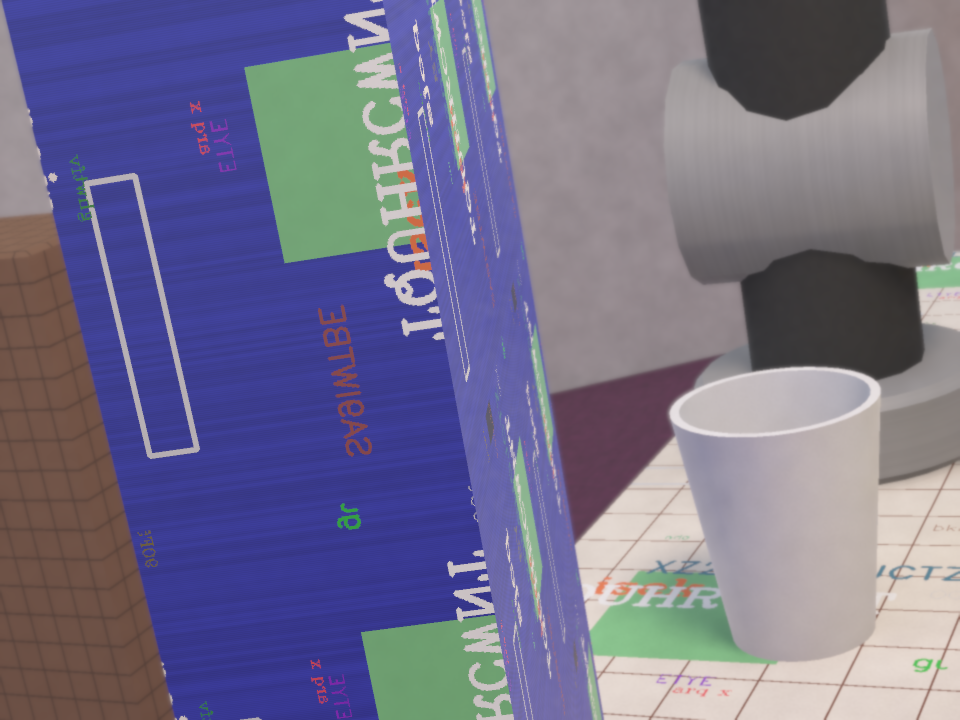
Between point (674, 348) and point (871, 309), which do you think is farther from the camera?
point (674, 348)

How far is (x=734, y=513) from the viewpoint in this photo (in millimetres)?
525

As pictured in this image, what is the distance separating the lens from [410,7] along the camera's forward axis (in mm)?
284

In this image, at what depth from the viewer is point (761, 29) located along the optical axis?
640 millimetres

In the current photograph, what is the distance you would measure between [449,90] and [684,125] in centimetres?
35.3

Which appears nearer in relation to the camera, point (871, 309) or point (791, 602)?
point (791, 602)

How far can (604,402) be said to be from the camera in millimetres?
3159

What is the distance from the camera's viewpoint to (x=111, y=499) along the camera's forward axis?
1.321 meters

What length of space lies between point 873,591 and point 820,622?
2.3 cm

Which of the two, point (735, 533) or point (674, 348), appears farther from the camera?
point (674, 348)

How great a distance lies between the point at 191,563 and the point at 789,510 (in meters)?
0.277

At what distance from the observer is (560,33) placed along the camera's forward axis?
3115 millimetres

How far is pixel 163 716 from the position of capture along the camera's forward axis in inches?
53.95

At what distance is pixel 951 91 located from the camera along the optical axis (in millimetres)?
3308

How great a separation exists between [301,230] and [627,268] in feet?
9.854

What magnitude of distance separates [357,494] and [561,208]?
2938 millimetres

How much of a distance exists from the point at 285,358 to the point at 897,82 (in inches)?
16.87

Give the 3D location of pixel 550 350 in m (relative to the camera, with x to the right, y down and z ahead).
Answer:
(0.134, -0.018, 3.250)

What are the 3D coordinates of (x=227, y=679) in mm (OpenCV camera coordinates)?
(-42, 53, 284)

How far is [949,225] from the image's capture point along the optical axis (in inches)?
26.95

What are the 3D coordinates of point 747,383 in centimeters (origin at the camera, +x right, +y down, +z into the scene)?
(8.9, 0.8, 56.8)

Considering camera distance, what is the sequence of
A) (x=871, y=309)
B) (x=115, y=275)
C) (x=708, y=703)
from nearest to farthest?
(x=115, y=275) → (x=708, y=703) → (x=871, y=309)

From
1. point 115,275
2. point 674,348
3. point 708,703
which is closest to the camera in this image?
point 115,275
